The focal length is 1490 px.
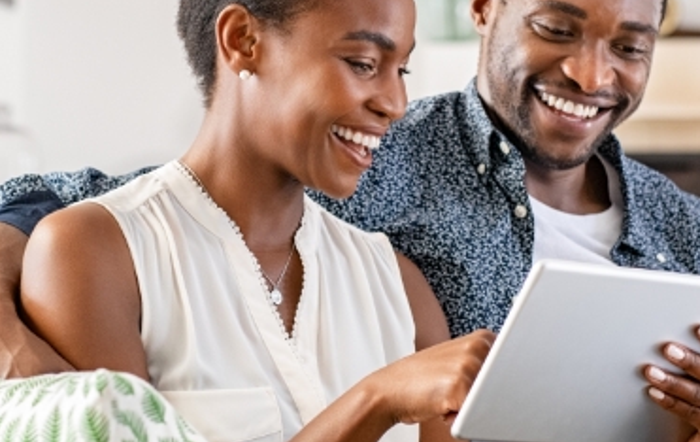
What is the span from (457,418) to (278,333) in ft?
0.87

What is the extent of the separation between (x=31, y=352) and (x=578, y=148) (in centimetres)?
82

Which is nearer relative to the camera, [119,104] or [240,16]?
[240,16]

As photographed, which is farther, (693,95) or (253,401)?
(693,95)

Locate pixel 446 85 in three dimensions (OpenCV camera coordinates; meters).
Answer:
(0.40, -0.56, 6.12)

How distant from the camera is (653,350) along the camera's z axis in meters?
1.23

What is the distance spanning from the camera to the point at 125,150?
6380 mm

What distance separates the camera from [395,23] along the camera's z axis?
54.4 inches

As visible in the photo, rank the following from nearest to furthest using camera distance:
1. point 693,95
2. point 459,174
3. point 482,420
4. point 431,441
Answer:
point 482,420, point 431,441, point 459,174, point 693,95

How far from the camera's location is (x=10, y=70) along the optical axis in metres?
5.94

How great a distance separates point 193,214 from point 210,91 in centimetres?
13

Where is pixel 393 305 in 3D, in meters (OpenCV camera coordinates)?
(0.04, 0.08, 1.49)

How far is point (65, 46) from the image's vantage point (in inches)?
249

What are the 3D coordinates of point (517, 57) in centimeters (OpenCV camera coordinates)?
(21, -20, 183)

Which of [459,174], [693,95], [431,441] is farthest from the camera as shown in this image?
[693,95]

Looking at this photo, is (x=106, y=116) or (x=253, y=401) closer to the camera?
(x=253, y=401)

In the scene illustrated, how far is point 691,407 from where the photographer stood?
1274mm

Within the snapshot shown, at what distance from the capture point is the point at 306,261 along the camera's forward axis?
1.45m

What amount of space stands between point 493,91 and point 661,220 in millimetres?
279

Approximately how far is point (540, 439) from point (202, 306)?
327 millimetres

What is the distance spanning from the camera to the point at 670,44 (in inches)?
241

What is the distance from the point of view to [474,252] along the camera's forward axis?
1.73 m

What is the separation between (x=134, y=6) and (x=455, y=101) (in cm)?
462
